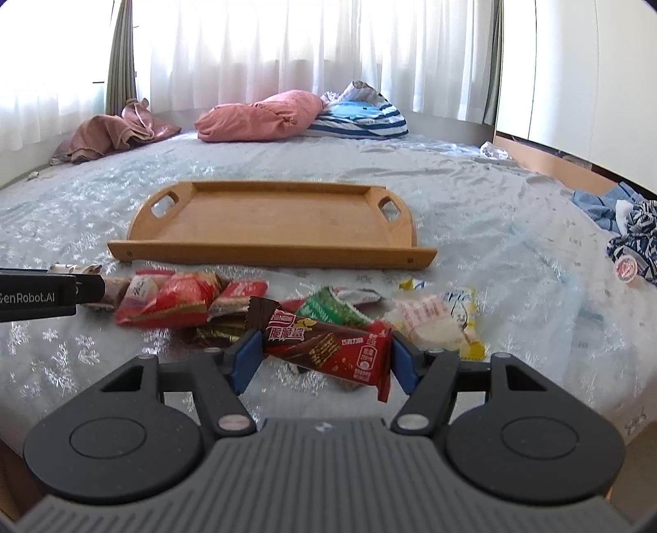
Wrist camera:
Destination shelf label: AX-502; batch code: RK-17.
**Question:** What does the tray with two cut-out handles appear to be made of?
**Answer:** The tray appears to be made of wood.

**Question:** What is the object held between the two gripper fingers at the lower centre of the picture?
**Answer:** A red and brown snack packet

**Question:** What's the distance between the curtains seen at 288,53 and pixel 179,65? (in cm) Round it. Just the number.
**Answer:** 67

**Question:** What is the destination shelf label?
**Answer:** The destination shelf label is AX-502.

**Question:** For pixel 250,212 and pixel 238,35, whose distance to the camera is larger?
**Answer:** pixel 238,35

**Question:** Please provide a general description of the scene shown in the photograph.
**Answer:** The photograph shows a bedroom with a large bed covered in a pale, patterned sheet, with white sheer curtains behind it. A wooden tray and a row of assorted snack packets lie on the bed, with folded or bundled fabrics farther back. A black gripper in the foreground is holding one of the packets.

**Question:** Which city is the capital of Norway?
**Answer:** Oslo

